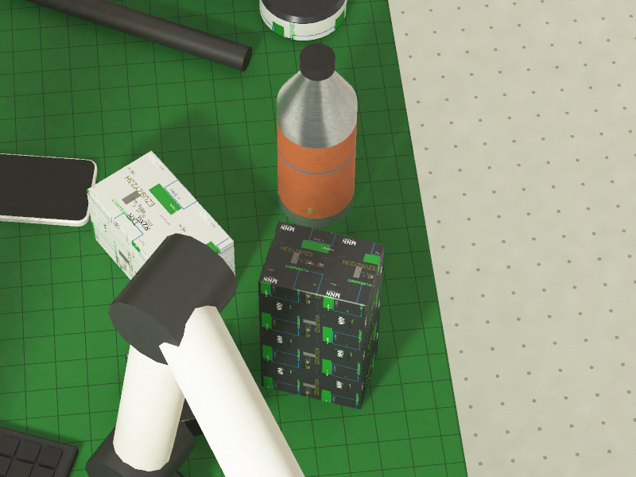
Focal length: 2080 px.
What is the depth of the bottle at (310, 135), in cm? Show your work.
Physical span ≈ 6.8 cm
Edge pixels: (277, 135), (355, 135)
Apparent span = 355 - 277 = 78 px
Depth = focal length * physical span / apparent span = 2080 * 6.8 / 78 = 181.3 cm
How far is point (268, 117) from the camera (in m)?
1.960
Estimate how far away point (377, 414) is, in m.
1.783
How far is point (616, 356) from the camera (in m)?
2.555
